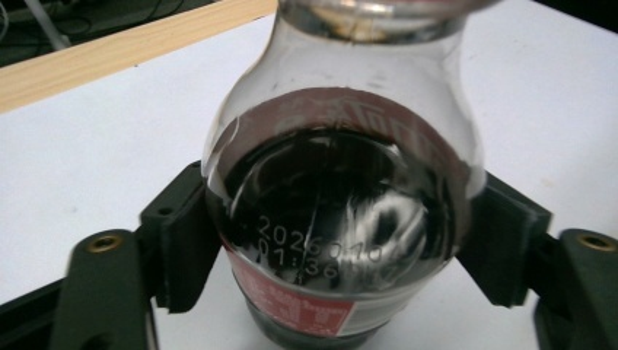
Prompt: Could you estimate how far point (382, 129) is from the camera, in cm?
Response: ~6.5cm

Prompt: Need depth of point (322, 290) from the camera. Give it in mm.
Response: ~66mm

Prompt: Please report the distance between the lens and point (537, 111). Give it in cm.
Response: ~24.1cm

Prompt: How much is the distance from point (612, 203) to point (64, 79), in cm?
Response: ~41.9cm

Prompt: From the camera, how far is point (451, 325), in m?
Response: ~0.147m

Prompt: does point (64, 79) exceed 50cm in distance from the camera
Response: nope

